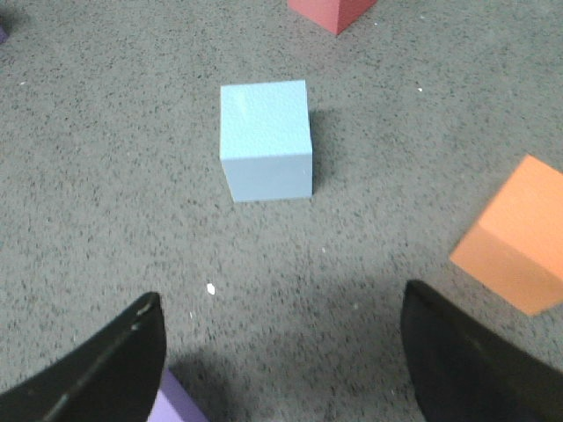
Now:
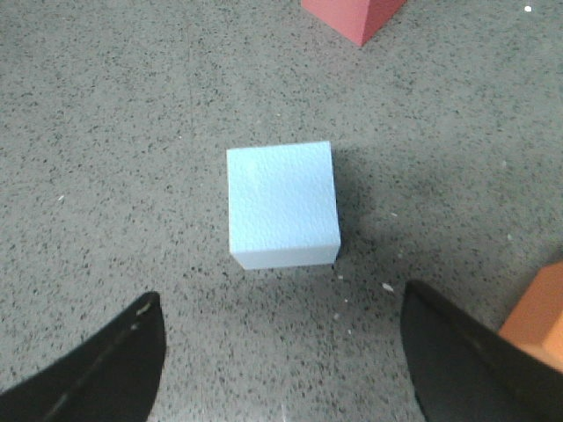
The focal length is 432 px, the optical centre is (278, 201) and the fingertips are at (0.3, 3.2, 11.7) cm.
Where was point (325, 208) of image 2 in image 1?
[299, 127]
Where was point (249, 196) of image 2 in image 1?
[237, 118]
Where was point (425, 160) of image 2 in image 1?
[390, 118]
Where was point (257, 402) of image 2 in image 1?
[241, 307]
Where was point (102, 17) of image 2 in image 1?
[122, 13]
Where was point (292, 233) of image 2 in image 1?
[271, 144]
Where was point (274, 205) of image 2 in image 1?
[257, 124]
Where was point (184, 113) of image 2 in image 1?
[187, 83]
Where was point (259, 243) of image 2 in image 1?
[244, 152]
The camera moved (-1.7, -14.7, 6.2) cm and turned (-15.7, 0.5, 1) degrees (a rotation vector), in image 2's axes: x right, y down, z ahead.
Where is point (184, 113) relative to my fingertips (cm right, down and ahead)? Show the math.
Match in image 1: (187, 83)
Lens distortion: small
Without the rotation = (187, 83) rotated by (15.7, -0.5, -1) degrees = (168, -57)
Disparity in y = -57 - 113 = -170 px
Pixels from centre = -57 - 201 = -258 px
Depth = (focal length * move down - pixels from centre * move ahead) / disparity = (432 * (-14.7) - (-258) * 6.2) / (-170) = (-6350.4 - (-1599.6)) / (-170) = -4750.8 / (-170) = 27.9 cm
Right of the camera = (x - centre x) * depth / focal length = (184 - 278) * 27.9 / 432 = -6.1 cm
Down from the camera = (y - centre y) * depth / focal length = (113 - 201) * 27.9 / 432 = -5.7 cm
From the fingertips = (right, down, depth) - fingertips = (-6.1, -5.7, 27.9) - (0.3, 3.2, 11.7) = (-6.4, -8.9, 16.2) cm
Between the fingers? no
